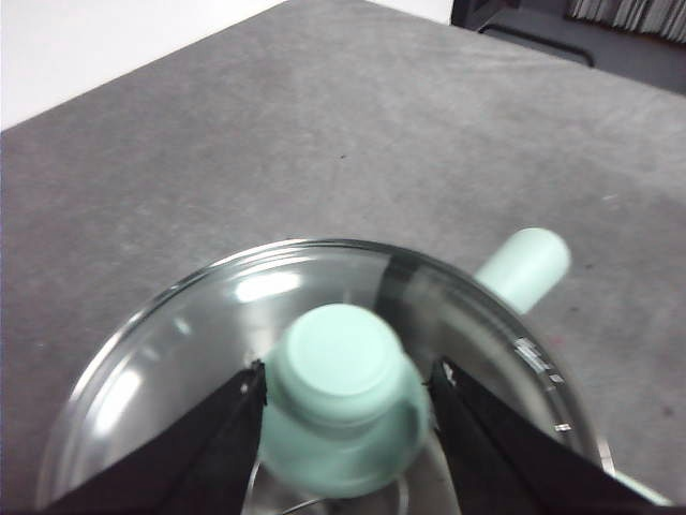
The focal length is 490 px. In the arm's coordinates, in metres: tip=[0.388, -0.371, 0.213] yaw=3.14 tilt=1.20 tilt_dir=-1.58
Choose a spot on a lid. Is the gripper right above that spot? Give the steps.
Lid: at (218, 321)
Spot straight below the gripper: (355, 375)
Offset right in the picture: about -0.051 m
Offset up in the picture: about 0.050 m
Picture right, in the arm's axes = (cos(yaw), sin(yaw)) = (cos(3.14), sin(3.14)) = (-1.000, 0.002)
Picture up, in the arm's axes = (-sin(yaw), cos(yaw)) = (-0.002, -1.000)
Move = offset right * picture right + offset up * picture up = -0.051 * (-1.000, 0.002) + 0.050 * (-0.002, -1.000) = (0.051, -0.050) m
Goal = tip + move = (0.388, -0.371) + (0.051, -0.050) = (0.439, -0.421) m
Distance to move = sqrt(0.051^2 + (-0.050)^2) = 0.071 m
Lined up (within 0.02 m)? 0.071 >= 0.02, so no
